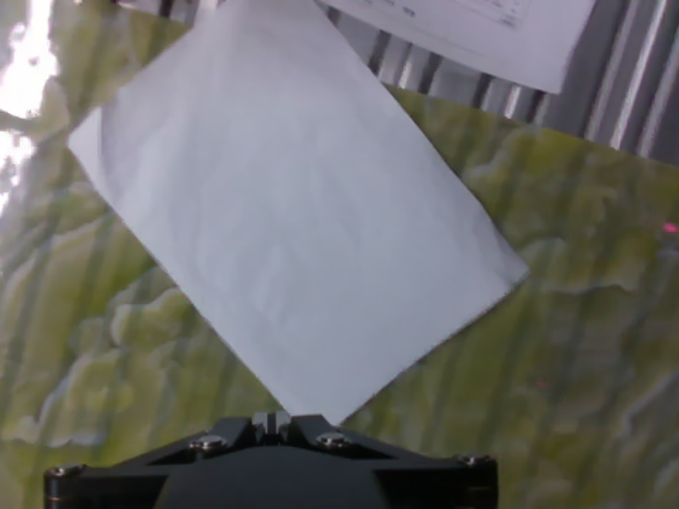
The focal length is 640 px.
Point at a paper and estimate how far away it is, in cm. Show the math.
Position in the image: (269, 171)
Edge pixels: (168, 49), (420, 356)
Apparent span = √((420 − 168)² + (356 − 49)²) = 397 px
True span ≈ 29.0 cm
Distance from the camera = focal length × true span ÷ apparent span = 640 × 29.0 ÷ 397 = 46.8 cm
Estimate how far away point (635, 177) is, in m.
0.457
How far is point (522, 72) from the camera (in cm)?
45.6
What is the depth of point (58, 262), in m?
0.477
